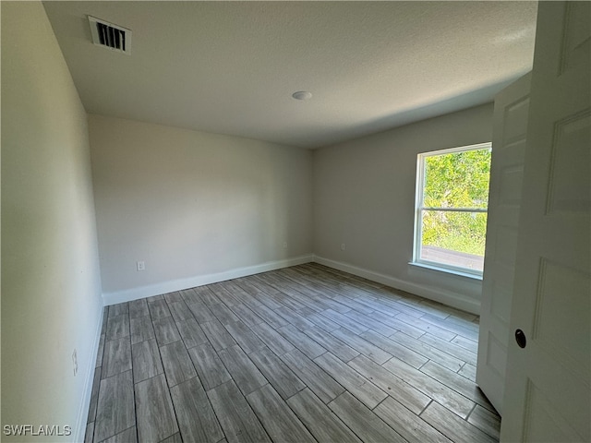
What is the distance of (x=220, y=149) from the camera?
363cm

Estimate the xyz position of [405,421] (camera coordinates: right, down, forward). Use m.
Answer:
(0.67, 1.22, 1.40)

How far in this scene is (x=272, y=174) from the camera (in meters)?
4.26

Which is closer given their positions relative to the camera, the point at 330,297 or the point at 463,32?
the point at 463,32

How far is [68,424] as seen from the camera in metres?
1.14

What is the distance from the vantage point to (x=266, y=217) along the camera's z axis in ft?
14.0

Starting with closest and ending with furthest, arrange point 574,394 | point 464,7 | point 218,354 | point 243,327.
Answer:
1. point 574,394
2. point 464,7
3. point 218,354
4. point 243,327

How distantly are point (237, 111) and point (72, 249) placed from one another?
201 centimetres

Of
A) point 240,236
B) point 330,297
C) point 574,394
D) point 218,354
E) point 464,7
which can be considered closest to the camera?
point 574,394

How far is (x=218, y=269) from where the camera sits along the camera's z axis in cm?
377

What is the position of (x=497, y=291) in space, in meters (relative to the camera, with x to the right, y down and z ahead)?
(1.27, 0.44, 1.45)

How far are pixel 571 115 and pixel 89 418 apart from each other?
265cm

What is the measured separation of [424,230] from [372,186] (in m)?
1.01

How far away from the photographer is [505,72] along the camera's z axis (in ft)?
6.13

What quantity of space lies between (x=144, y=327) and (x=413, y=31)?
3.42 m

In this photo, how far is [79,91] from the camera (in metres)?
2.17

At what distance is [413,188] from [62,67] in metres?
3.71

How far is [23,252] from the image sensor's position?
0.85 meters

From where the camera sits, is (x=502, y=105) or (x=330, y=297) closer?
(x=502, y=105)

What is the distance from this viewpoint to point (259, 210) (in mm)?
4172

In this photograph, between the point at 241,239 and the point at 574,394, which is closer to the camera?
the point at 574,394

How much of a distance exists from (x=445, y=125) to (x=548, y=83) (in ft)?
8.27

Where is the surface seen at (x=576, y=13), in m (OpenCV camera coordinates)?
(0.74, -0.55, 0.60)
